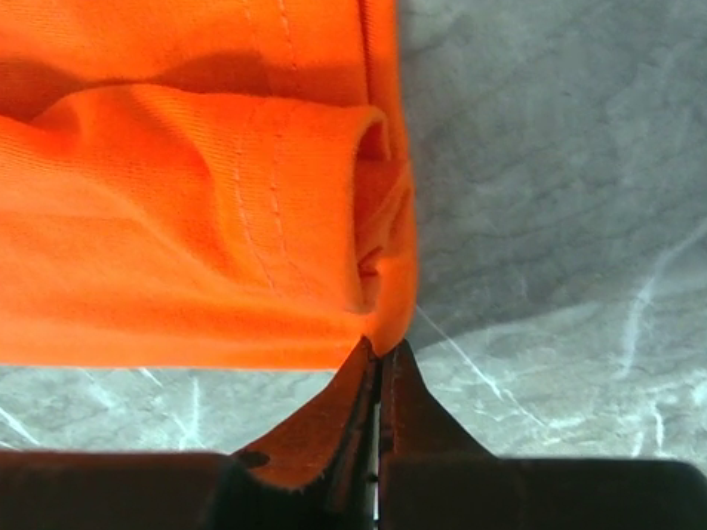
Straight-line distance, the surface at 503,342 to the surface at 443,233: 4.0 cm.
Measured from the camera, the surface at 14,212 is 12.9 cm away.
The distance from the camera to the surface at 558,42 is 8.7 cm.
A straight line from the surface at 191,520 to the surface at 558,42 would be 8.3 cm long.
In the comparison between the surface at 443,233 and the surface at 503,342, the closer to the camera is the surface at 443,233.
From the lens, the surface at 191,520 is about 3.2 cm away.
